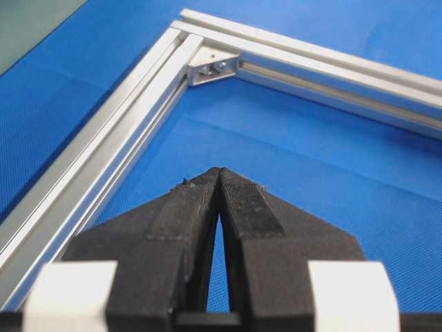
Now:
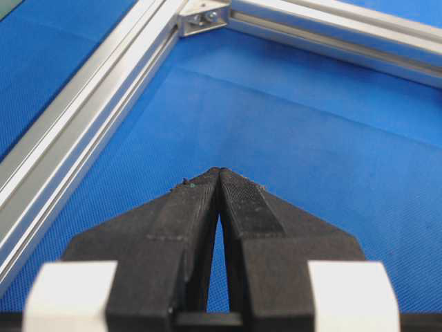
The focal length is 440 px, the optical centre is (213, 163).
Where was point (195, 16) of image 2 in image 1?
[205, 66]
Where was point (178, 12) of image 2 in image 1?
[188, 63]
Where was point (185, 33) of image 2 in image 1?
[194, 83]
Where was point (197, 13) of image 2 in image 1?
[206, 64]
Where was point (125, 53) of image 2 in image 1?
[136, 102]
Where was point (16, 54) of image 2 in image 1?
[28, 99]
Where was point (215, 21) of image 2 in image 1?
[224, 71]
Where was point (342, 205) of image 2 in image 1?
hidden
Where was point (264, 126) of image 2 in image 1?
[271, 177]
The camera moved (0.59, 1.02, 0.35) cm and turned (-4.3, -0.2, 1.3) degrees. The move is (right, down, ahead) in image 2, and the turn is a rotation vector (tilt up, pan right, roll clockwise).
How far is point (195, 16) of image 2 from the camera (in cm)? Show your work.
In image 1: (205, 66)
Lens distortion: small
With the camera's turn undone = (205, 66) rotated by (4.3, 0.2, -1.3) degrees = (204, 31)
Parallax in y = 31 - 16 = 15 px
Pixels from centre = 31 - 163 = -132 px
Depth = (focal length × move down - pixels from centre × move ahead) / parallax = (440 × 1.02 - (-132) × 0.35) / 15 = (448.8 - (-46.2)) / 15 = 495 / 15 = 33.0 cm
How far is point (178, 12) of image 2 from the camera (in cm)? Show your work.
In image 1: (188, 63)
Lens distortion: small
With the camera's turn undone = (188, 63) rotated by (4.3, 0.2, -1.3) degrees = (186, 28)
Parallax in y = 28 - 12 = 16 px
Pixels from centre = 28 - 163 = -135 px
Depth = (focal length × move down - pixels from centre × move ahead) / parallax = (440 × 1.02 - (-135) × 0.35) / 16 = (448.8 - (-47.25)) / 16 = 496.05 / 16 = 31.0 cm
